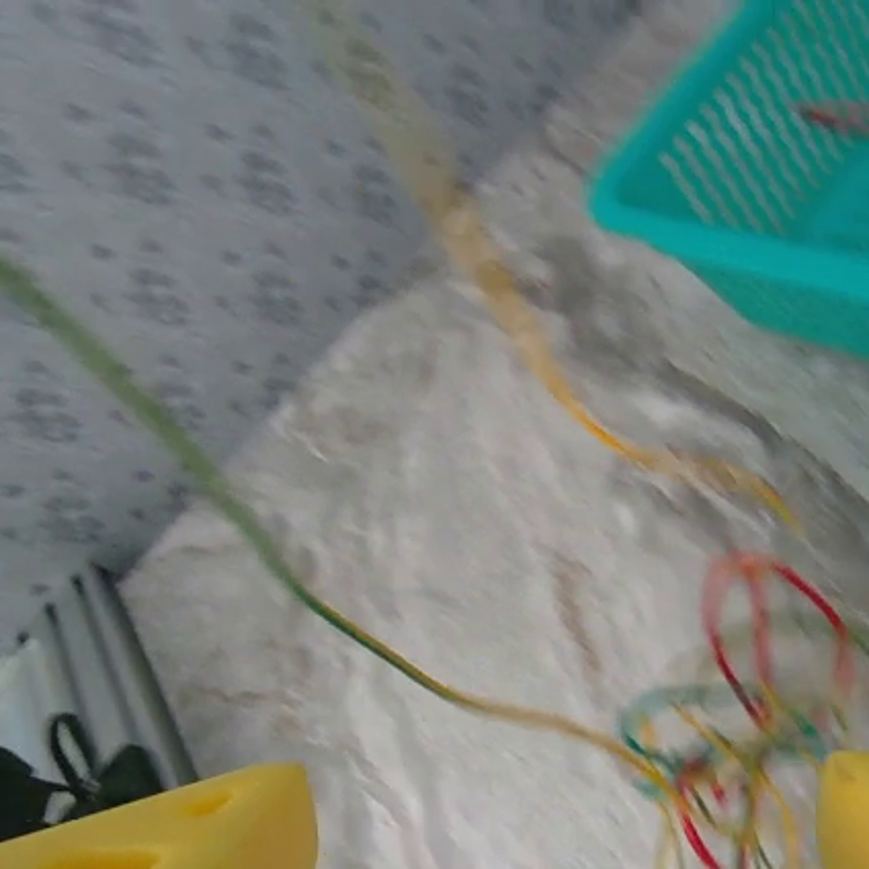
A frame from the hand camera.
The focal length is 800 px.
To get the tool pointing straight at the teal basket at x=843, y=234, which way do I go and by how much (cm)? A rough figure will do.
15 cm right, 2 cm up
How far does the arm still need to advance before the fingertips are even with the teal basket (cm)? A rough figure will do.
35 cm
